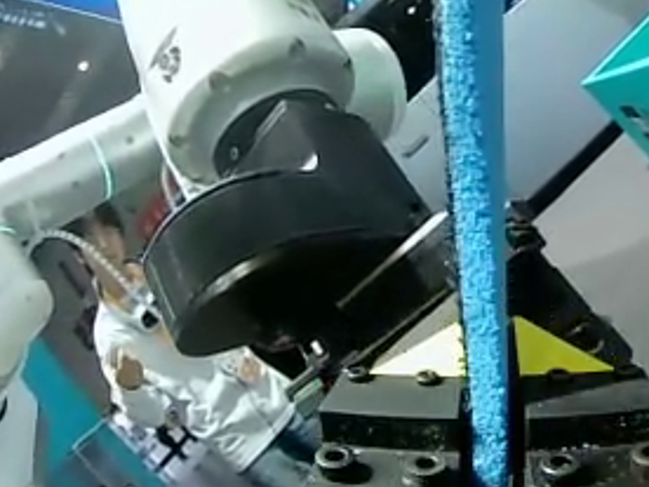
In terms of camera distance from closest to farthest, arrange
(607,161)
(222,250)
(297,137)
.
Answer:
(222,250) → (297,137) → (607,161)

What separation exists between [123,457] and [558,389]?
2.471 metres

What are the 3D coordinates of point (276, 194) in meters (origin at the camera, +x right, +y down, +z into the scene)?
(-0.014, -0.013, 0.141)

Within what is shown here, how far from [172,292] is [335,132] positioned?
0.088 metres

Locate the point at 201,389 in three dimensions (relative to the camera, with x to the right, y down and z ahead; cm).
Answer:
(-40.4, 45.2, 147.9)

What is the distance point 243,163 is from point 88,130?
514mm

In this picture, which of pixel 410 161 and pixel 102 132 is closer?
pixel 102 132

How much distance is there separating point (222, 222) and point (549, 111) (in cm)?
253.0

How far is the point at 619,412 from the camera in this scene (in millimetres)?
68

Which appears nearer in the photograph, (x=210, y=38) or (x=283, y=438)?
(x=210, y=38)

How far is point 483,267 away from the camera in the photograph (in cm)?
7.2

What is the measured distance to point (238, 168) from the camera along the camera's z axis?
0.194m

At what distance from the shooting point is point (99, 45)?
18.956 ft

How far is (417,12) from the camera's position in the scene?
2.430 m

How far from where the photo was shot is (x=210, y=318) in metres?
0.139

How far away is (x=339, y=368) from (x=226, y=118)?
11.1 centimetres

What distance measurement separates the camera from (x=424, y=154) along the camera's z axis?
98.64 inches

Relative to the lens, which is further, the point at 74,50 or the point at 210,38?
the point at 74,50

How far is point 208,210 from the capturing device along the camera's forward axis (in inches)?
5.36

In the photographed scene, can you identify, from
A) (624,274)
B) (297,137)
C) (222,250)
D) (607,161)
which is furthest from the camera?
(607,161)

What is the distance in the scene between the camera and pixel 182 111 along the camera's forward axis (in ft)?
0.639

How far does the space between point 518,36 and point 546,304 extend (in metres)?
2.482

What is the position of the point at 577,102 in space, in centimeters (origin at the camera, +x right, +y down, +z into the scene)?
(127.5, -71.1, 222.5)
